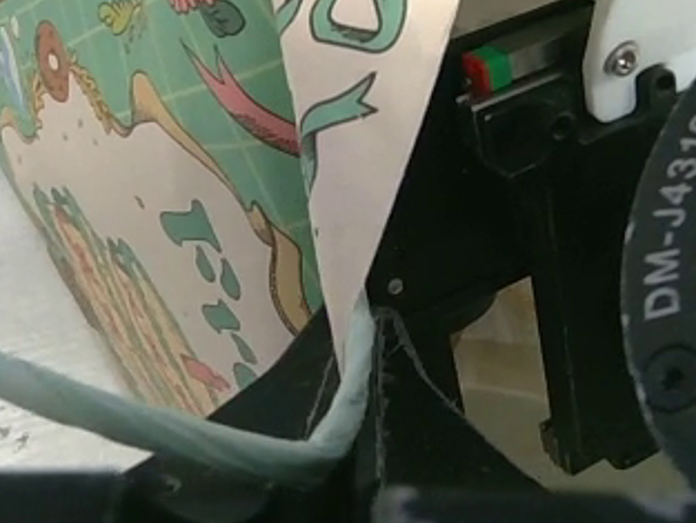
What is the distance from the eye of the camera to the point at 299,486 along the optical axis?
0.251 feet

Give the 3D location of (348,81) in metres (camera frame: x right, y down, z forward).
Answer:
(0.000, -0.023, 0.109)

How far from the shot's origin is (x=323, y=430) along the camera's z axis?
0.302 feet

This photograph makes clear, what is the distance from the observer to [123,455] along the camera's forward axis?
0.367 meters

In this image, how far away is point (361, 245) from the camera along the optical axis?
118mm

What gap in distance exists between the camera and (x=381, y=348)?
11.9 cm

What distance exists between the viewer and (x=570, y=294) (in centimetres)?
15.5

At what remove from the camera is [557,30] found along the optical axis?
14.1 cm

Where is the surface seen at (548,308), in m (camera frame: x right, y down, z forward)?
(0.036, 0.008, 0.158)

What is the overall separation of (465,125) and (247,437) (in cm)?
7.5

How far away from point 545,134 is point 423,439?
70mm

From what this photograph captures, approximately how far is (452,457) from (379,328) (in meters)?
0.046

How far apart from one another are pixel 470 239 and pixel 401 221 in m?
0.016

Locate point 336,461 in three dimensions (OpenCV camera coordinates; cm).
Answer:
(-0.1, 2.0, 8.7)

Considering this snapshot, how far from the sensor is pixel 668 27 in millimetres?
135

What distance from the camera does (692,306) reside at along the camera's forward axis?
0.086m
